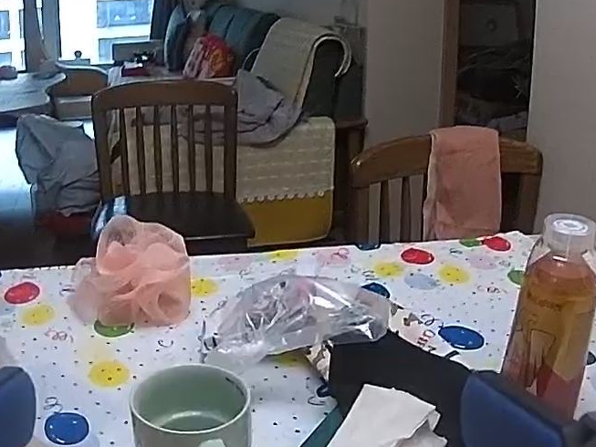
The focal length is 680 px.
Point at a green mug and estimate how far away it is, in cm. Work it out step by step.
Pixel: (187, 412)
Endpoints: (134, 431), (250, 431)
Apparent size = 250 − 134 = 116 px
Physical size ≈ 7.9 cm
Distance = focal length × physical size ÷ apparent size = 680 × 7.9 ÷ 116 = 46.3 cm
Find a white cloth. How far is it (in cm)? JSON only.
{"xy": [385, 432], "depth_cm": 48.3}
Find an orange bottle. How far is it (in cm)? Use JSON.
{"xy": [548, 350], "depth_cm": 48.1}
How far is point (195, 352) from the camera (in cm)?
66.4
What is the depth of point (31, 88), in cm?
377.1
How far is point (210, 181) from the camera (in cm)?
212.3
